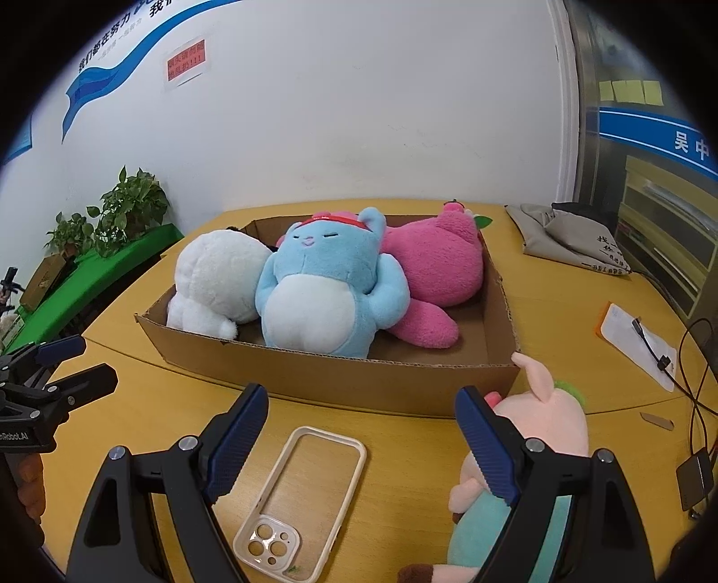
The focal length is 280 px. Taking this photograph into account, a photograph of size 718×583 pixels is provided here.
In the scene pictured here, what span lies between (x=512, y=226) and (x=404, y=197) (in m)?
0.382

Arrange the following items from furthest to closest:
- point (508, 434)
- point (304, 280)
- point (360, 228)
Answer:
point (360, 228)
point (304, 280)
point (508, 434)

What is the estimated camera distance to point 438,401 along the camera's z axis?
9.28 inches

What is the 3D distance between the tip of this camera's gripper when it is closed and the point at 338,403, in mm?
154

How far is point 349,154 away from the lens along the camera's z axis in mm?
817

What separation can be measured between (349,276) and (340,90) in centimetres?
78.7

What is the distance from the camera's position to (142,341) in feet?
1.242

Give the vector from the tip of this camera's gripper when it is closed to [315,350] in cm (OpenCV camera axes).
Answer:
(-4.3, 0.1, 12.8)

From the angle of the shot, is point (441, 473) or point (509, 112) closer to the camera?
point (441, 473)

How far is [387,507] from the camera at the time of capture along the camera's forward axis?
18.5 centimetres

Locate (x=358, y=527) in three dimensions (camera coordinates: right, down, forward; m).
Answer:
(-0.001, 0.174, 0.172)

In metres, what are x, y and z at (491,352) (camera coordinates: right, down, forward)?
(0.149, 0.048, 0.290)

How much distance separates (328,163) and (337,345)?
2.640ft

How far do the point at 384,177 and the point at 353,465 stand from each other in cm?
86.1

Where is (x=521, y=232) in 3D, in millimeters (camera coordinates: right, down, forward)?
(383, -186, 560)

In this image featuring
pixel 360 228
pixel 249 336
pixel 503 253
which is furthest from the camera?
pixel 503 253

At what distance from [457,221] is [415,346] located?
0.533ft

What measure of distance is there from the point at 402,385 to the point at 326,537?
0.148 m

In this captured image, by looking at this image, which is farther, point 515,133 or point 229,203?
point 229,203

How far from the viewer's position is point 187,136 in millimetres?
814

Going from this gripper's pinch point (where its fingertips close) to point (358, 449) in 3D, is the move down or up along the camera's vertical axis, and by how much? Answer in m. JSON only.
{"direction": "down", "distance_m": 0.091}

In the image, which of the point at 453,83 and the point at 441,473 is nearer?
the point at 441,473

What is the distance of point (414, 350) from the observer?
32.2cm

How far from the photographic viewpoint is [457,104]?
642 mm

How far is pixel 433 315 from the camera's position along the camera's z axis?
1.028 feet

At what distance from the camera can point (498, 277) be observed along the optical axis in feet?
0.963

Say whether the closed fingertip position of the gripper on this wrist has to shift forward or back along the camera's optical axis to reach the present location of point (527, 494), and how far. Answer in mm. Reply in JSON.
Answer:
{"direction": "back", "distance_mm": 78}
